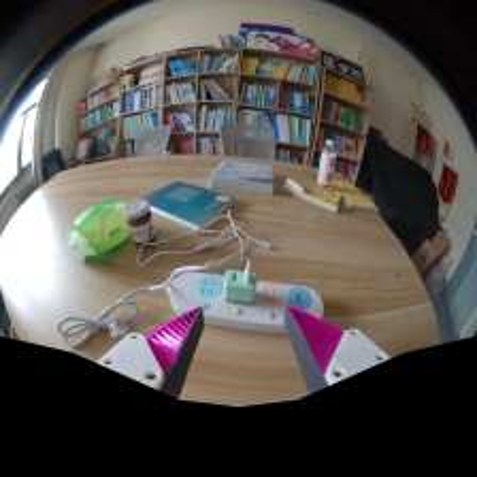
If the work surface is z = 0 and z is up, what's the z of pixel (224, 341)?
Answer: Its height is 0.0 centimeters.
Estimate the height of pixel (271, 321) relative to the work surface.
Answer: It's 3.1 centimeters up.
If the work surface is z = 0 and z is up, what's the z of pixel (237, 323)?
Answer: Its height is 2.3 centimeters.
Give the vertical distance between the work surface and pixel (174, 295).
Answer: Its height is 3.0 centimeters.
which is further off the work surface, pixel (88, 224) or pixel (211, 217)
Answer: Pixel (88, 224) is higher.
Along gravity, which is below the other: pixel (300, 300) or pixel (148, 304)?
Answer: Pixel (148, 304) is lower.
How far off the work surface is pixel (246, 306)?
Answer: Its height is 3.2 centimeters.
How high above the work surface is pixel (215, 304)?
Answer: Its height is 3.1 centimeters.
